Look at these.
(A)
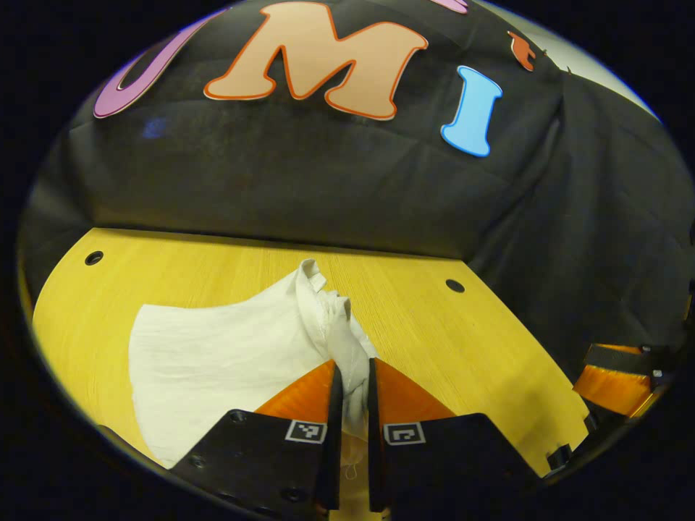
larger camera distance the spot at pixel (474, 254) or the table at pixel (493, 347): The spot at pixel (474, 254)
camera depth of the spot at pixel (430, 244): 56.8 cm
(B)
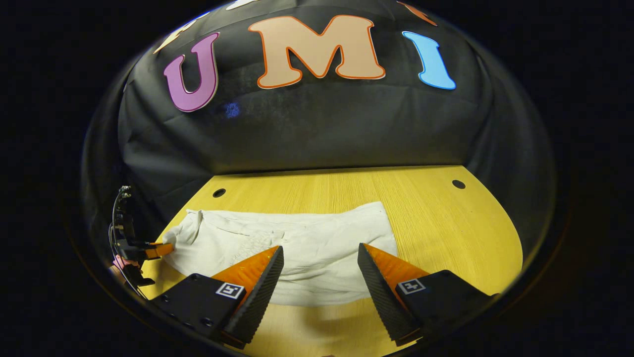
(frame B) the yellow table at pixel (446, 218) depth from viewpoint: 30.9 cm
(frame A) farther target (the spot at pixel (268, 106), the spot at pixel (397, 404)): The spot at pixel (268, 106)
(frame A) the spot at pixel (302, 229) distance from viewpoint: 46.2 cm
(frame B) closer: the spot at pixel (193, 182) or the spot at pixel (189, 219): The spot at pixel (189, 219)
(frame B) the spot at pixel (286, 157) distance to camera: 55.9 cm
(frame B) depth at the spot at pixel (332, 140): 50.3 cm
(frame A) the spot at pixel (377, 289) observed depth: 44.9 cm
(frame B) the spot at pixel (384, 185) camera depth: 48.6 cm
